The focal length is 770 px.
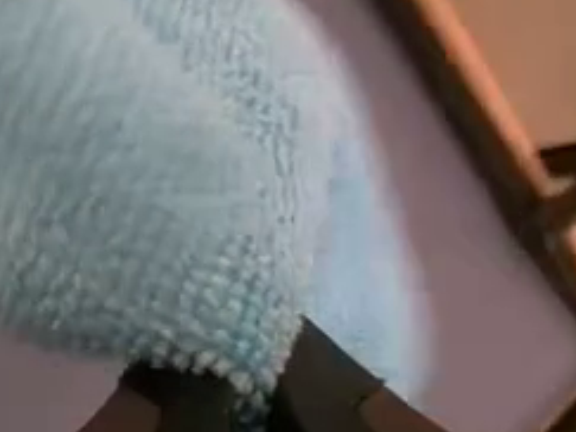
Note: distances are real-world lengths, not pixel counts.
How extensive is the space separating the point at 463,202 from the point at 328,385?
0.44 meters

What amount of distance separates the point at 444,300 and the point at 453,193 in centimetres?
6.6

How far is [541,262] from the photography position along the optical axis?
52.9 centimetres

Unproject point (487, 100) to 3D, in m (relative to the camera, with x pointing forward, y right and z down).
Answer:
(0.505, 0.120, -0.072)

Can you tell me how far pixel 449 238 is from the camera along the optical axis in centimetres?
49.5

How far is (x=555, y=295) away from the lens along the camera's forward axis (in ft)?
1.75

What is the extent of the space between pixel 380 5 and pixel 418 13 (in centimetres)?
2.3

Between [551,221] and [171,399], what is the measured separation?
49.1 cm

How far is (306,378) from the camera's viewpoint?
3.07 inches

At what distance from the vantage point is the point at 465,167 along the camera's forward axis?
19.95 inches

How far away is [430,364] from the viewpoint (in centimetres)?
47.9

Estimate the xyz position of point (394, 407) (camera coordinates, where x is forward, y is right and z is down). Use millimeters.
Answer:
(73, 9, 17)

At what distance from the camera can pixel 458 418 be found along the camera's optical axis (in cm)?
48.6

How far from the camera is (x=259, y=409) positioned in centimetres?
8.1

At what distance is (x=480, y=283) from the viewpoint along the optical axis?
50.3 cm

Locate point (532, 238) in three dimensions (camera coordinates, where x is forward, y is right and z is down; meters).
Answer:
(0.527, 0.151, 0.014)
